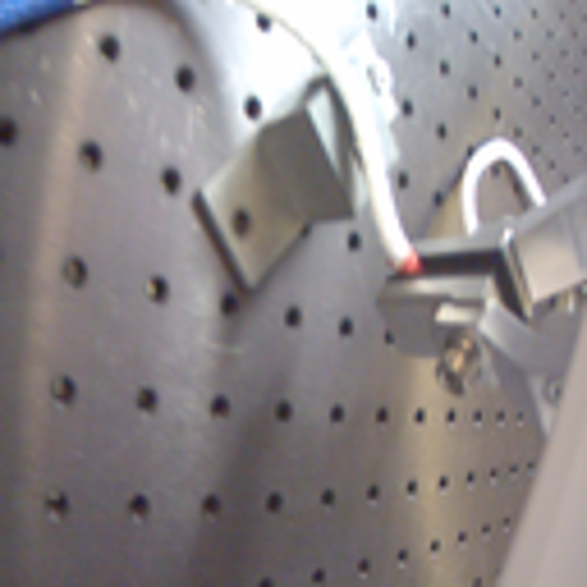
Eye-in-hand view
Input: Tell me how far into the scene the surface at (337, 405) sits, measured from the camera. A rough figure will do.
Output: 19cm.
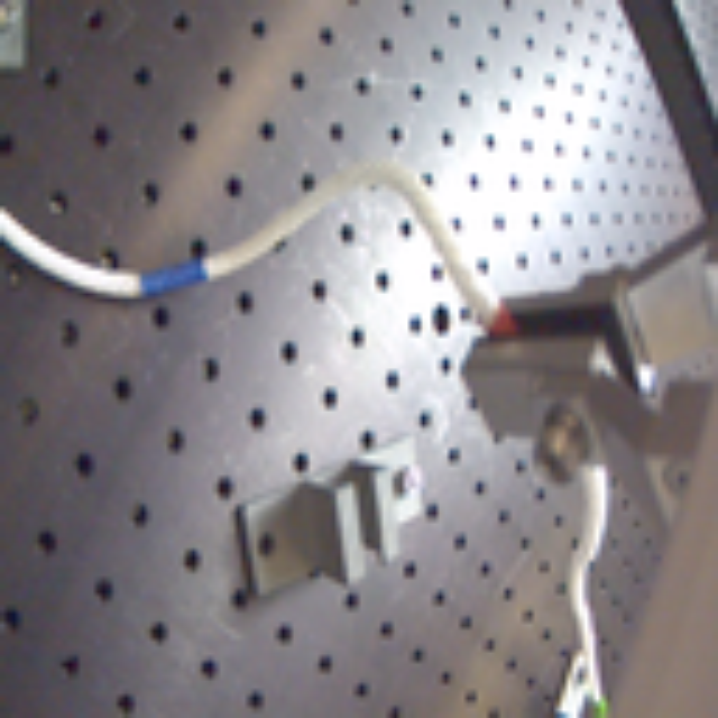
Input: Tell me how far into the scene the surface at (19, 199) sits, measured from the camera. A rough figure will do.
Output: 18cm.
